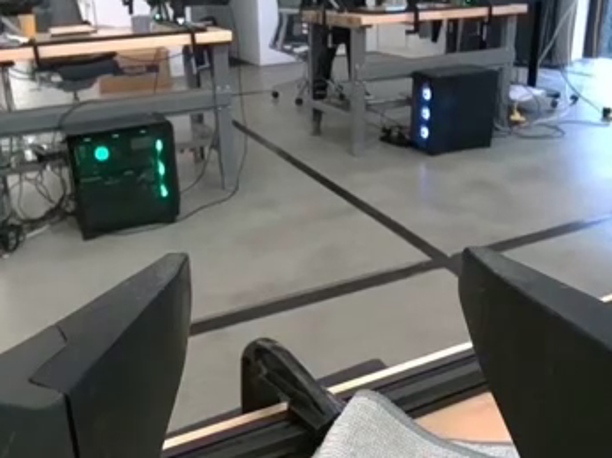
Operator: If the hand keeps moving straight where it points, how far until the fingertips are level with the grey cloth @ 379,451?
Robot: 124mm in the pointing direction.
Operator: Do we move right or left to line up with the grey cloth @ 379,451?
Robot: The grey cloth @ 379,451? right.
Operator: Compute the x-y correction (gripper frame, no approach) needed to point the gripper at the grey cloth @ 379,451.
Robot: It's 44mm right and 171mm down in the gripper's frame.
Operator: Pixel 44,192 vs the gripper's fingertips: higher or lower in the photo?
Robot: Pixel 44,192 is higher in the photo.
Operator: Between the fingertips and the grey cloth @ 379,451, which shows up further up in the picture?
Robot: In the picture, the fingertips appear further up.
